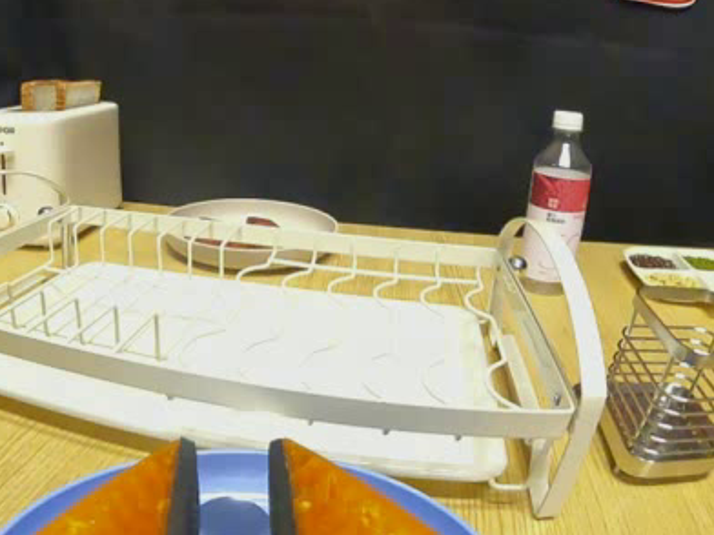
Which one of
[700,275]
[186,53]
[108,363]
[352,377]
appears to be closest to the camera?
[108,363]

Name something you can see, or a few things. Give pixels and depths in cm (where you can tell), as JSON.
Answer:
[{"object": "water bottle", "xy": [558, 197]}, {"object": "wire cutlery basket", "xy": [691, 379]}, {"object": "toaster", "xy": [44, 164], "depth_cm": 54.4}, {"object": "blue plate", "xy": [430, 528]}, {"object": "white wire dish rack", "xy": [230, 333]}]

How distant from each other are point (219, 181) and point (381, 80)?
30.3 cm

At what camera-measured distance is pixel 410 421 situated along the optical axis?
0.849 feet

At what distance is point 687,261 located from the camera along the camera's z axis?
2.130ft

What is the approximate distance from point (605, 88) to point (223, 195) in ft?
1.976

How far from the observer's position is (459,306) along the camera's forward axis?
51.7 cm

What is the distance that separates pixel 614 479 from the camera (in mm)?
291

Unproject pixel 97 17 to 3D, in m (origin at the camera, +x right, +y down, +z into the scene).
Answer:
(-0.404, -0.460, 0.810)

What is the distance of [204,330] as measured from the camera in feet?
1.426

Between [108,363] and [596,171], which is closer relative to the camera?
[108,363]

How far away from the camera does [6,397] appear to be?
0.325 meters

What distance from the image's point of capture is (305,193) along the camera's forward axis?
877 mm

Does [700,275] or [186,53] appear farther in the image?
[186,53]

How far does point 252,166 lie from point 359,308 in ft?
1.496

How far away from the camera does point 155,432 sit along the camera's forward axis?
0.986 ft

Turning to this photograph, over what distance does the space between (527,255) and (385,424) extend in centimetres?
37.8

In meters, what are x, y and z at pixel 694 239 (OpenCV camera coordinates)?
(0.530, -0.032, 0.821)
